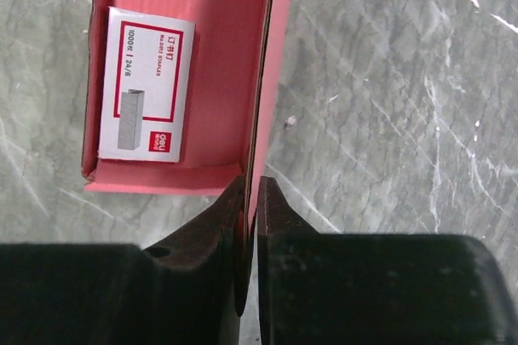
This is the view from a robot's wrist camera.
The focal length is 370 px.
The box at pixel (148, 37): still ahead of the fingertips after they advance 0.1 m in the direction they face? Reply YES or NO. NO
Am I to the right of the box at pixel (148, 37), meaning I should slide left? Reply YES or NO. YES
